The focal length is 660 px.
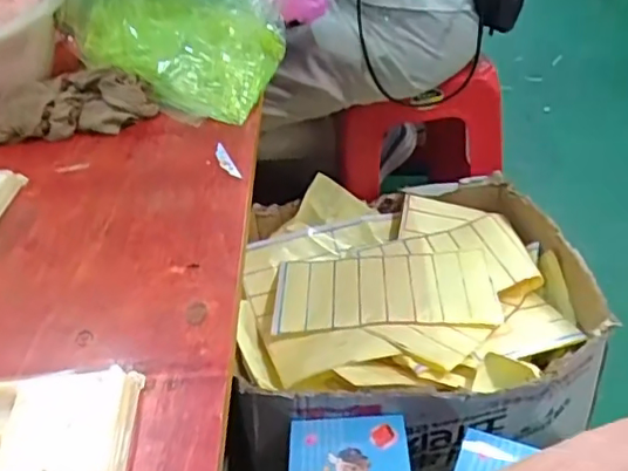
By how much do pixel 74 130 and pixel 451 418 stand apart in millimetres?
581

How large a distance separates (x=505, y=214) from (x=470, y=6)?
1.105 feet

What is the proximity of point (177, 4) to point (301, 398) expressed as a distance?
1.604ft

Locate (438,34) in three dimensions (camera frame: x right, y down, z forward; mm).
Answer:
(182, -293, 971)

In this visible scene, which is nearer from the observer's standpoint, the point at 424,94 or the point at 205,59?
the point at 205,59

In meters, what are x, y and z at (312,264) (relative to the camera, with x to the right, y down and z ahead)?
(-0.003, 0.047, 1.088)

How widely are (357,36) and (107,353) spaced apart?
0.711 metres

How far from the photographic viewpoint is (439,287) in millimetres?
1015

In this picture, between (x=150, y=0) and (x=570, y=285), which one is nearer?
(x=150, y=0)

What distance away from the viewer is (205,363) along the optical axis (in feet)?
1.278

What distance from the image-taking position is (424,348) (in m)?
0.916

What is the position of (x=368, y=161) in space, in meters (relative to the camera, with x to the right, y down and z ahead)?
(0.097, -0.132, 1.180)

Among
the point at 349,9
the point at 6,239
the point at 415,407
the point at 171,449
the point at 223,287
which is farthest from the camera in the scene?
the point at 349,9

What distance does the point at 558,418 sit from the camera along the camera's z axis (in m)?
0.912

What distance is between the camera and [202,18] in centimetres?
57.8

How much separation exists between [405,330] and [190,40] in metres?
0.519

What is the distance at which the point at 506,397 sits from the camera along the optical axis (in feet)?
2.734

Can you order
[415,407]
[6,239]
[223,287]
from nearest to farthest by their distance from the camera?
[223,287], [6,239], [415,407]

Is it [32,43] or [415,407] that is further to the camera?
[415,407]

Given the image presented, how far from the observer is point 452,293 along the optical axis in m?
1.005

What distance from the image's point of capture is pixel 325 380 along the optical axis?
0.878 m

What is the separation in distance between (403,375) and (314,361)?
4.84 inches

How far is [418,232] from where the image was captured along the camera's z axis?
1119 millimetres
